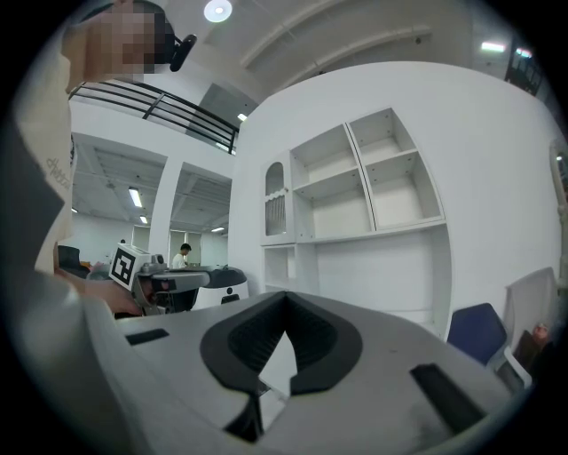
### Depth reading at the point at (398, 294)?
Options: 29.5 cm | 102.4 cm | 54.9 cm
54.9 cm

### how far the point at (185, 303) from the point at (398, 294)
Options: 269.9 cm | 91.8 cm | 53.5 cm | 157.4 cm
91.8 cm

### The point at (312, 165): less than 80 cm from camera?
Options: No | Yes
No

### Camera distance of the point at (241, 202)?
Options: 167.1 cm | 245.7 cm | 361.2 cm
167.1 cm

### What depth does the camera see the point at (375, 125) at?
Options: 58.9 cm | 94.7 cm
58.9 cm

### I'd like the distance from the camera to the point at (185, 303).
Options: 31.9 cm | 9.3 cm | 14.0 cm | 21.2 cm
21.2 cm

